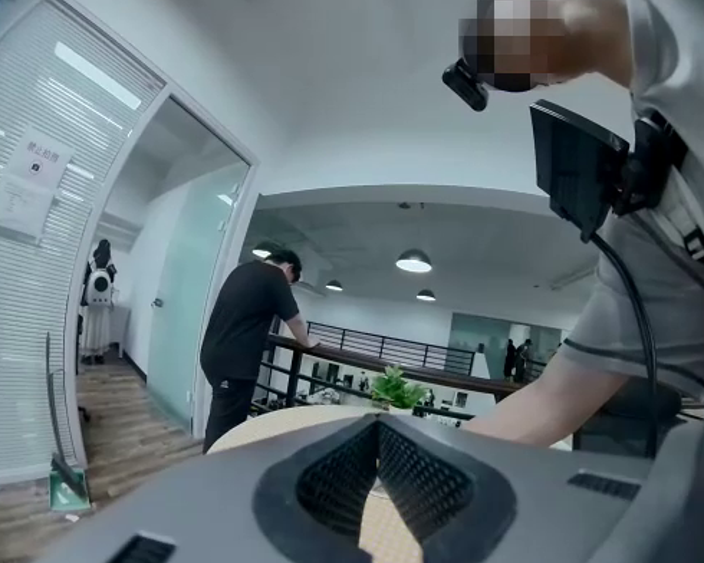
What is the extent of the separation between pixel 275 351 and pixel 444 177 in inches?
284.36

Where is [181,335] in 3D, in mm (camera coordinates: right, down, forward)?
(-1442, 416, 1549)

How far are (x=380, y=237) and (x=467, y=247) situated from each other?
82.84 inches

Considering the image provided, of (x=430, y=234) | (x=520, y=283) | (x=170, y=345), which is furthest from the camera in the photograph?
(x=520, y=283)

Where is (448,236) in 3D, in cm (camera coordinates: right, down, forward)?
(209.4, -102.5, 443.3)

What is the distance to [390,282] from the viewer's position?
22.502 ft

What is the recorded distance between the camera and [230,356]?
3.549 feet

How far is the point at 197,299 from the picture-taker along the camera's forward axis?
1.560 meters

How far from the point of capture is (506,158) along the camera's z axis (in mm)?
1186

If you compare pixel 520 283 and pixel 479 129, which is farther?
pixel 520 283

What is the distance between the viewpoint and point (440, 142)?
139.9 centimetres

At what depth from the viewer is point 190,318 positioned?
1546 millimetres

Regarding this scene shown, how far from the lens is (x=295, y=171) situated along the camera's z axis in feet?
6.093

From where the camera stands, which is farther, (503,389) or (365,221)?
(365,221)

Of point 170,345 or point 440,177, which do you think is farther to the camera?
point 170,345

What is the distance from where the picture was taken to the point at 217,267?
5.157ft

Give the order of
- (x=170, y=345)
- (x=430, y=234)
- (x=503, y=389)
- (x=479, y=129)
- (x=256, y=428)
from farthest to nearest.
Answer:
(x=430, y=234), (x=170, y=345), (x=479, y=129), (x=503, y=389), (x=256, y=428)

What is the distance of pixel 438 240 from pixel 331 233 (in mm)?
2695

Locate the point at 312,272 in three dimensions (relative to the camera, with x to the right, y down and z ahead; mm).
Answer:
(-998, -242, 5460)

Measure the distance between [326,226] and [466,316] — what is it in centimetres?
474.9

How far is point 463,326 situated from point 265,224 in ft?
20.340

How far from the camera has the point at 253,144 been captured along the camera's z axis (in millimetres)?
1714

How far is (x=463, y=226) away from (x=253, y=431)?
4491 mm
